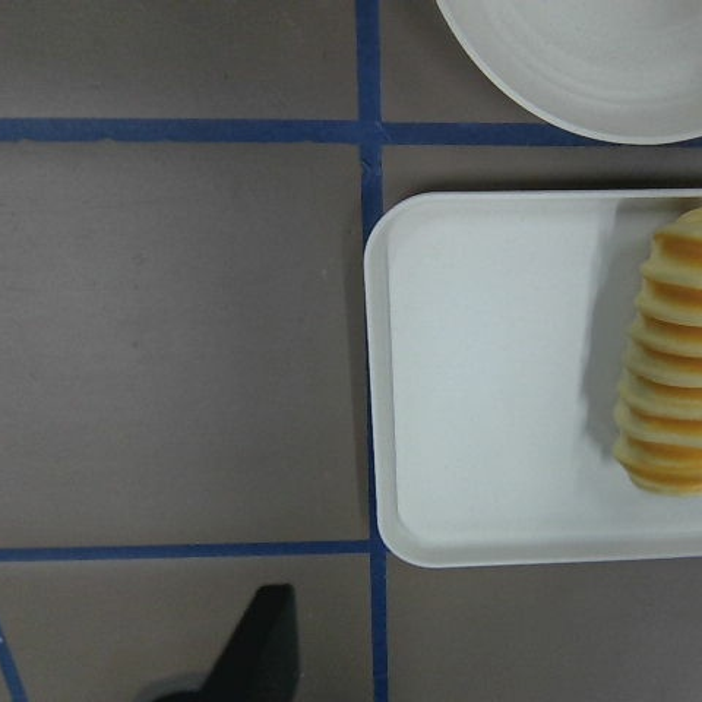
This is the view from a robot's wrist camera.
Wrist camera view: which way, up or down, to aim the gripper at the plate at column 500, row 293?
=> Move up in the image.
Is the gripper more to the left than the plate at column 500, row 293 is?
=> yes
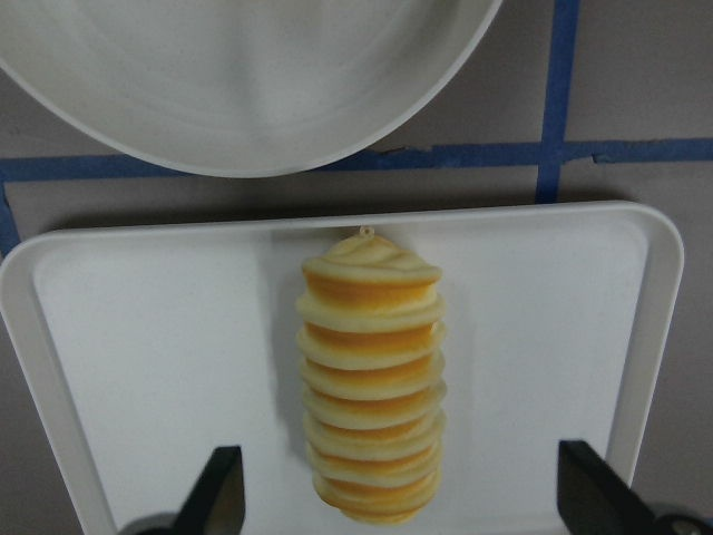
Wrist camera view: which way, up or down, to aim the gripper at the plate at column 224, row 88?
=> Move up in the image.
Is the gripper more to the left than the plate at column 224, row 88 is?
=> no
